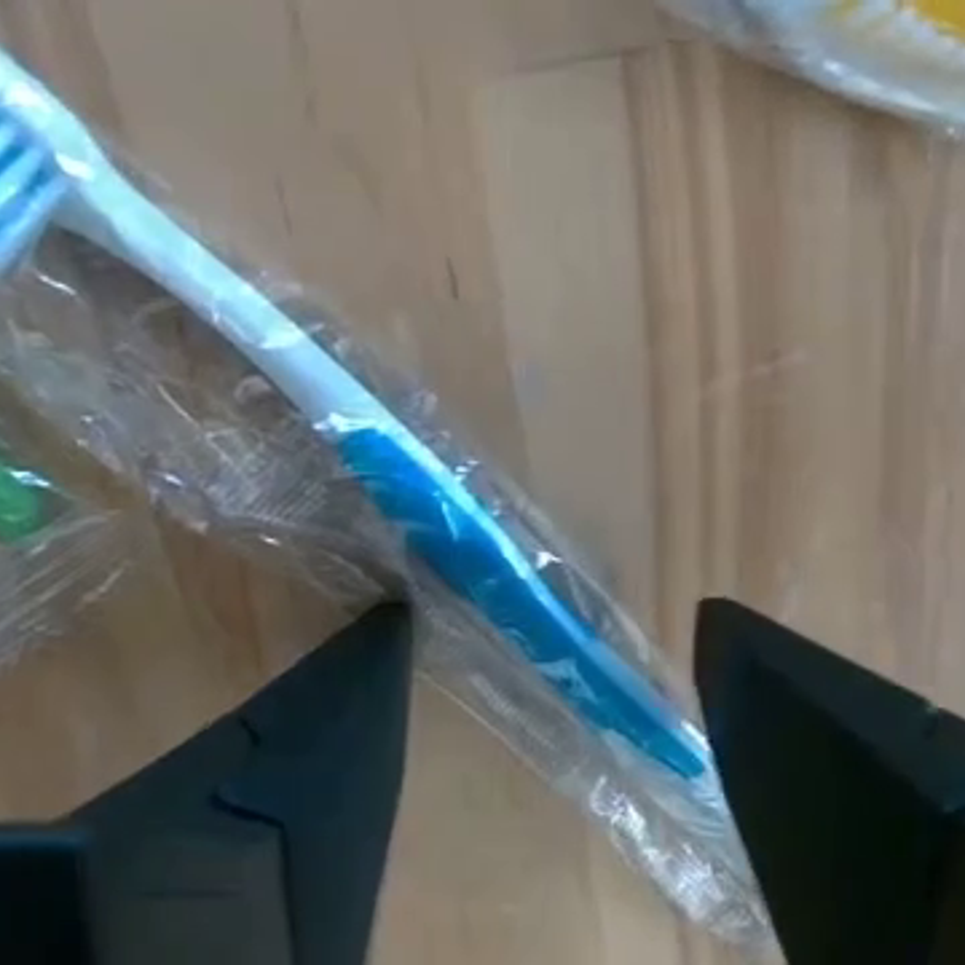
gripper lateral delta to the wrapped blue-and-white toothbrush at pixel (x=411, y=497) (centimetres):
left: 2
